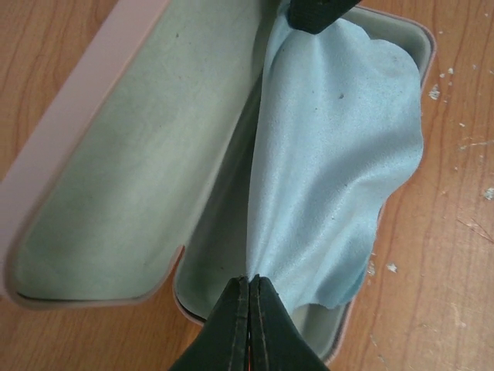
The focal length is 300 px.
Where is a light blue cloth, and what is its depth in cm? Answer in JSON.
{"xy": [340, 142], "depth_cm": 12.5}
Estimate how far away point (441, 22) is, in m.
0.17
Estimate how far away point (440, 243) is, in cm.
13.5
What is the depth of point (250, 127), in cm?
15.1
